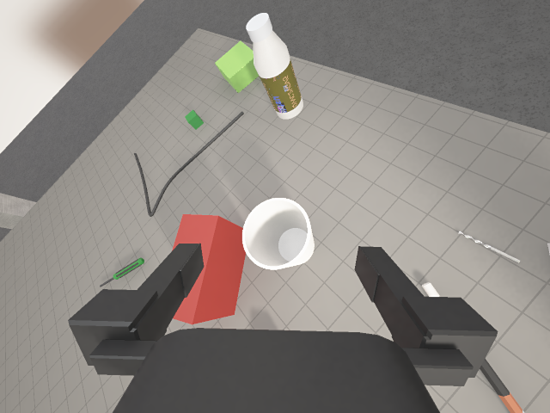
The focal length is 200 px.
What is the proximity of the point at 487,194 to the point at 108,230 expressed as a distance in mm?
616

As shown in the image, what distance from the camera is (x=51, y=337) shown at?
1.235 ft

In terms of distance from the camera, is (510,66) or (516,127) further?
(510,66)

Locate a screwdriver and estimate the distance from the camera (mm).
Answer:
[125, 270], 352 mm

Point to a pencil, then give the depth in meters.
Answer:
(487,370), 0.169 meters

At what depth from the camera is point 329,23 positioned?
4.526 ft

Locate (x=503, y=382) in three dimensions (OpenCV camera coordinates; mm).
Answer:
(190, 146, 169)

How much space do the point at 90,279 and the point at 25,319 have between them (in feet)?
0.623

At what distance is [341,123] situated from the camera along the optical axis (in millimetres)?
312

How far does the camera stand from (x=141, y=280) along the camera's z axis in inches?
13.64

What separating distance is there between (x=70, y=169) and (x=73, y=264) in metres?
0.322

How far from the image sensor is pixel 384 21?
121.1 centimetres

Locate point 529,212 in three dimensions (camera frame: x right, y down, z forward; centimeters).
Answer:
(25.1, 0.5, 20.0)

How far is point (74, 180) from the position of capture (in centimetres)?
55.4

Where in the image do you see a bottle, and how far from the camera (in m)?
(274, 67), 0.271 m

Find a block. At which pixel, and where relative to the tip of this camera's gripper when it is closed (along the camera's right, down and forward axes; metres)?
(217, 269), offset (-0.069, 0.044, 0.116)

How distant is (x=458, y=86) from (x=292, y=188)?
1.137 m

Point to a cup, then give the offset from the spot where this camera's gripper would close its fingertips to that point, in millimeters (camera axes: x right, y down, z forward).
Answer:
(278,234), offset (2, 8, 153)

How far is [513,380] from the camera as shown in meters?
0.167

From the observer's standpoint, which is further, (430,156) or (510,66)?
(510,66)

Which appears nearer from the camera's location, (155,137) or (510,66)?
(155,137)

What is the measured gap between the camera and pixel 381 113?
29.4 cm
